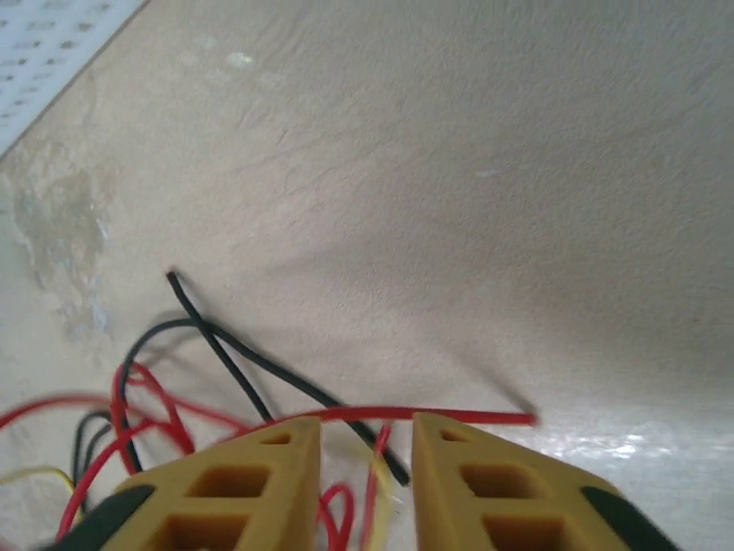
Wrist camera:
In the tool frame, what's the up/down move from the current aim to the white basket at 49,37?

Up by 7.5cm.

fingertips to the white basket at 49,37, forward component along the approach axis only?

9.0cm.

Is the white basket at 49,37 to your left, gripper-wise? Write 1 for yes and 0 for no.

1

